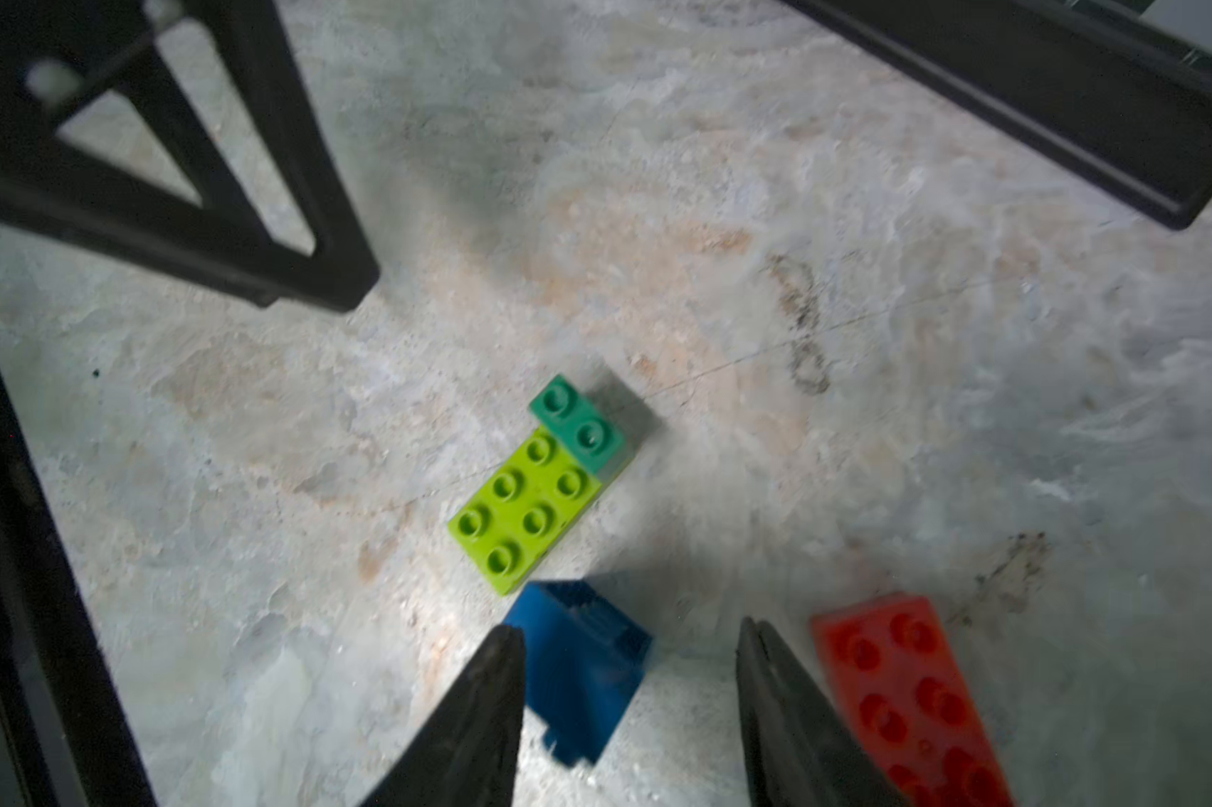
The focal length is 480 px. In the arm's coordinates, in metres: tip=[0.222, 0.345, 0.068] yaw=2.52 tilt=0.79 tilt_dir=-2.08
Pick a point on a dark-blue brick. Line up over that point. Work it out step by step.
Dark-blue brick: at (579, 664)
Spot straight below the gripper: (643, 611)
Gap right in the picture ≈ -0.012 m
Gap up in the picture ≈ -0.006 m
Picture right, in the arm's axes = (cos(yaw), sin(yaw)) = (cos(2.52), sin(2.52)) = (-0.813, 0.582)
Picture up, in the arm's axes = (-sin(yaw), cos(yaw)) = (-0.582, -0.813)
Move = gap right × picture right + gap up × picture up = -0.012 × (-0.813, 0.582) + (-0.006) × (-0.582, -0.813) = (0.013, -0.002) m
New position = tip + move = (0.222, 0.345) + (0.013, -0.002) = (0.235, 0.343) m
Length of the move = √(0.013² + (-0.002)²) = 0.013 m
Lined up already (within 0.02 m)? 0.013 < 0.02, so yes
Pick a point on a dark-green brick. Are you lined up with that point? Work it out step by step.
Dark-green brick: at (579, 419)
Spot straight below the gripper: (643, 611)
Gap right in the picture ≈ -0.018 m
Gap up in the picture ≈ 0.054 m
Picture right, in the arm's axes = (cos(yaw), sin(yaw)) = (cos(2.52), sin(2.52)) = (-0.813, 0.582)
Picture up, in the arm's axes = (-sin(yaw), cos(yaw)) = (-0.582, -0.813)
Move = gap right × picture right + gap up × picture up = -0.018 × (-0.813, 0.582) + 0.054 × (-0.582, -0.813) = (-0.017, -0.054) m
New position = tip + move = (0.222, 0.345) + (-0.017, -0.054) = (0.205, 0.291) m
Length of the move = √((-0.017)² + (-0.054)²) = 0.057 m
Lined up (within 0.02 m)? 0.057 ≥ 0.02, so no
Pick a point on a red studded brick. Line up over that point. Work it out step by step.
Red studded brick: at (901, 684)
Spot straight below the gripper: (643, 611)
Gap right in the picture ≈ 0.072 m
Gap up in the picture ≈ -0.014 m
Picture right, in the arm's axes = (cos(yaw), sin(yaw)) = (cos(2.52), sin(2.52)) = (-0.813, 0.582)
Picture up, in the arm's axes = (-sin(yaw), cos(yaw)) = (-0.582, -0.813)
Move = gap right × picture right + gap up × picture up = 0.072 × (-0.813, 0.582) + (-0.014) × (-0.582, -0.813) = (-0.050, 0.053) m
New position = tip + move = (0.222, 0.345) + (-0.050, 0.053) = (0.172, 0.398) m
Length of the move = √((-0.050)² + 0.053²) = 0.073 m
Lined up already (within 0.02 m)? 0.073 ≥ 0.02, so no
